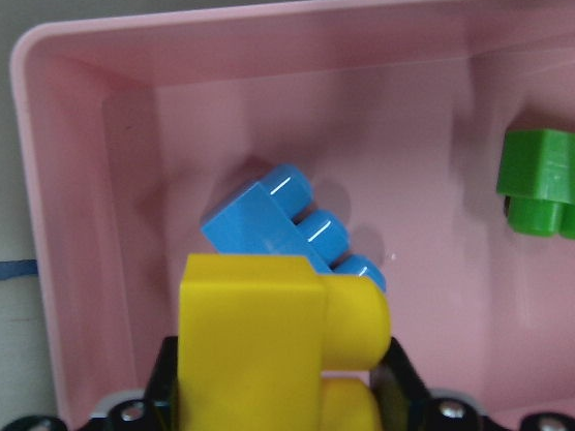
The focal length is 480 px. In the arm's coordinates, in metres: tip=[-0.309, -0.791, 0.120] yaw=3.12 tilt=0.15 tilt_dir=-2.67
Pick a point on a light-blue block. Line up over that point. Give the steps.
Light-blue block: at (254, 223)
Where the gripper would land: (284, 356)
Error right in the picture ≈ 0.003 m
Error up in the picture ≈ 0.034 m
Picture right, in the arm's axes = (cos(yaw), sin(yaw)) = (cos(3.12), sin(3.12)) = (-1.000, 0.022)
Picture up, in the arm's axes = (-sin(yaw), cos(yaw)) = (-0.022, -1.000)
Move = error right * picture right + error up * picture up = 0.003 * (-1.000, 0.022) + 0.034 * (-0.022, -1.000) = (-0.004, -0.034) m
Target = tip + move = (-0.309, -0.791) + (-0.004, -0.034) = (-0.313, -0.825) m
Distance to move = sqrt((-0.004)^2 + (-0.034)^2) = 0.034 m
Lined up to begin with (within 0.02 m)? 0.034 >= 0.02, so no
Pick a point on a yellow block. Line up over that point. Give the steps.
Yellow block: at (263, 319)
Where the gripper would land: (284, 356)
Error right in the picture ≈ -0.013 m
Error up in the picture ≈ 0.025 m
Picture right, in the arm's axes = (cos(yaw), sin(yaw)) = (cos(3.12), sin(3.12)) = (-1.000, 0.022)
Picture up, in the arm's axes = (-sin(yaw), cos(yaw)) = (-0.022, -1.000)
Move = error right * picture right + error up * picture up = -0.013 * (-1.000, 0.022) + 0.025 * (-0.022, -1.000) = (0.012, -0.025) m
Target = tip + move = (-0.309, -0.791) + (0.012, -0.025) = (-0.297, -0.816) m
Distance to move = sqrt(0.012^2 + (-0.025)^2) = 0.028 m
Lined up to begin with (within 0.02 m)? 0.028 >= 0.02, so no
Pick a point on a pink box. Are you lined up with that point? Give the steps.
Pink box: at (390, 95)
Where the gripper would land: (284, 356)
Error right in the picture ≈ 0.089 m
Error up in the picture ≈ 0.103 m
Picture right, in the arm's axes = (cos(yaw), sin(yaw)) = (cos(3.12), sin(3.12)) = (-1.000, 0.022)
Picture up, in the arm's axes = (-sin(yaw), cos(yaw)) = (-0.022, -1.000)
Move = error right * picture right + error up * picture up = 0.089 * (-1.000, 0.022) + 0.103 * (-0.022, -1.000) = (-0.091, -0.101) m
Target = tip + move = (-0.309, -0.791) + (-0.091, -0.101) = (-0.400, -0.892) m
Distance to move = sqrt((-0.091)^2 + (-0.101)^2) = 0.136 m
Lined up (within 0.02 m)? 0.136 >= 0.02, so no
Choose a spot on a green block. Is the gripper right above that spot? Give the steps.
Green block: at (537, 172)
Where the gripper would land: (284, 356)
Error right in the picture ≈ 0.159 m
Error up in the picture ≈ 0.056 m
Picture right, in the arm's axes = (cos(yaw), sin(yaw)) = (cos(3.12), sin(3.12)) = (-1.000, 0.022)
Picture up, in the arm's axes = (-sin(yaw), cos(yaw)) = (-0.022, -1.000)
Move = error right * picture right + error up * picture up = 0.159 * (-1.000, 0.022) + 0.056 * (-0.022, -1.000) = (-0.160, -0.053) m
Target = tip + move = (-0.309, -0.791) + (-0.160, -0.053) = (-0.469, -0.844) m
Distance to move = sqrt((-0.160)^2 + (-0.053)^2) = 0.169 m
Lined up (within 0.02 m)? 0.169 >= 0.02, so no
